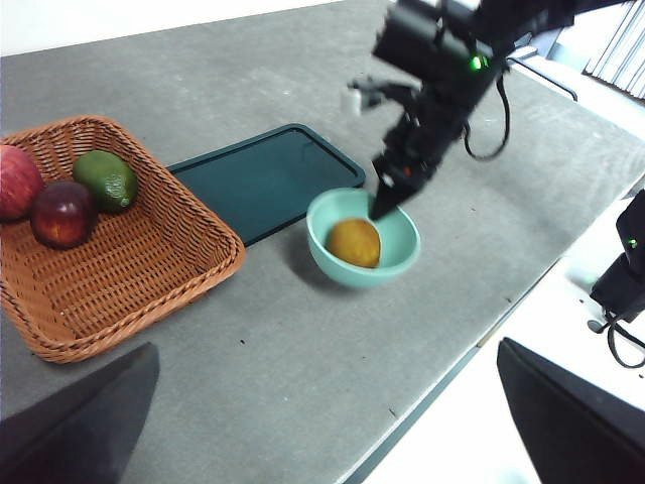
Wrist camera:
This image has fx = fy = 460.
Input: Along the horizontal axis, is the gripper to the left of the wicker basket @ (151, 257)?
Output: no
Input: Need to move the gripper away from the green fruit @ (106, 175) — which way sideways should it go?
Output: right
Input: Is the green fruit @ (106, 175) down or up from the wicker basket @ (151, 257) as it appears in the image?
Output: up
